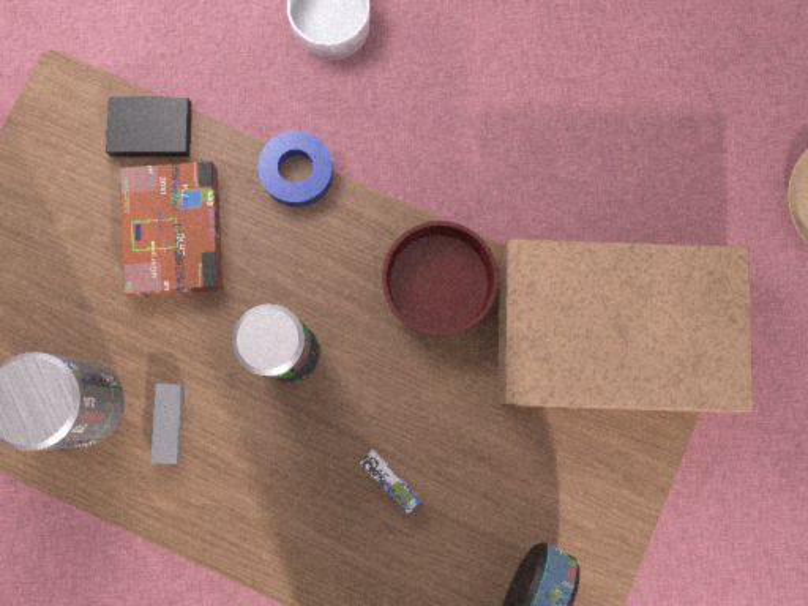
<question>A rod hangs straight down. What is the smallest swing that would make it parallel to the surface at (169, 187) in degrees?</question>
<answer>90</answer>
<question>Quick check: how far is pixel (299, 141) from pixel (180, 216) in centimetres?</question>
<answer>12.5</answer>
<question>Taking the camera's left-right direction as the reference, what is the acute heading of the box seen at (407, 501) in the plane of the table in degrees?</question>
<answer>47</answer>
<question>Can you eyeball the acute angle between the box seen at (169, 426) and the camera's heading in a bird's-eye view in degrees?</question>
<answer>0</answer>
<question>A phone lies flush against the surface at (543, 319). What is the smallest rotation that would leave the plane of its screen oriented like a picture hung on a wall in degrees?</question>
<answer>90</answer>
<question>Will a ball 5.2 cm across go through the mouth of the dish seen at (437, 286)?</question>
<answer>Yes.</answer>
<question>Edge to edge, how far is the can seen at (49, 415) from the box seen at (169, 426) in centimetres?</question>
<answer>2.9</answer>
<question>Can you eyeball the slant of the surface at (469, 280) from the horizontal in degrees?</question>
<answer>0</answer>
